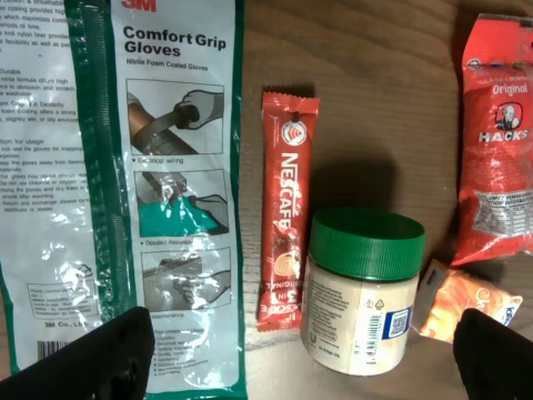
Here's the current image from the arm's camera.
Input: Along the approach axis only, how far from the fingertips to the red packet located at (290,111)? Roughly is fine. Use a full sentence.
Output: The gripper's remaining advance to be level with the red packet located at (290,111) is 14 cm.
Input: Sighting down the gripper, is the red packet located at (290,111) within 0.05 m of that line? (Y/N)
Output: Y
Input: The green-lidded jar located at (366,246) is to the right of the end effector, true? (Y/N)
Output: Y
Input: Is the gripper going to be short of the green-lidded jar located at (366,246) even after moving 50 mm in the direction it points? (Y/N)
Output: Y
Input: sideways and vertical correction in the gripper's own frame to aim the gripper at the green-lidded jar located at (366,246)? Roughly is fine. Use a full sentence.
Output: The in-plane displacement from the gripper axis to the green-lidded jar located at (366,246) amounts to 3 cm to the right and 3 cm down.
